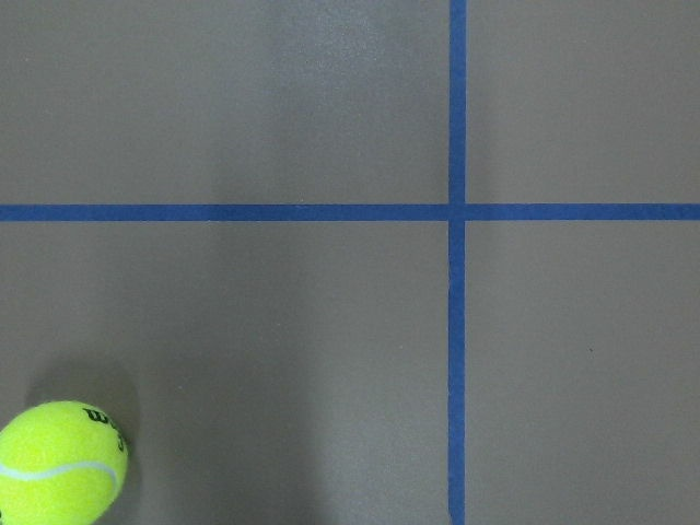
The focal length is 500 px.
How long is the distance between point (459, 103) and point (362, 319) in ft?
0.48

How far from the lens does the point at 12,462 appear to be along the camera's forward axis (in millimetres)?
244

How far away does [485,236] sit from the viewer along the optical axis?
309mm

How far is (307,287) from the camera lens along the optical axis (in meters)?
0.31

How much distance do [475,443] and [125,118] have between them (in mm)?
292

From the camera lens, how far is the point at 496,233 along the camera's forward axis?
1.014ft

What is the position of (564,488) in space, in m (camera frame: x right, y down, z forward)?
(0.133, 0.141, 0.311)

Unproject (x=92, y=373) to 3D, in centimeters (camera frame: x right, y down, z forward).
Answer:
(-15.7, 6.9, 30.7)

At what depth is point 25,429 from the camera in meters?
0.26

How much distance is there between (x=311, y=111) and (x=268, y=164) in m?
0.04

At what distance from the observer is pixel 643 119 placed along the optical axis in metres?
0.31

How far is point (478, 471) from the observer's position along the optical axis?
31.1 centimetres

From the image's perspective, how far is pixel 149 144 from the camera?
12.05 inches

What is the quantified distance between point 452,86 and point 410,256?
107 millimetres

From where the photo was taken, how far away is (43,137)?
12.01 inches

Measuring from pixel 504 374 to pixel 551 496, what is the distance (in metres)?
0.08

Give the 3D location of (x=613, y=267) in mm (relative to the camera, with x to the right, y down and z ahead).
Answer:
(162, 4, 310)

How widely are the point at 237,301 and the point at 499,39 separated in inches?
8.89
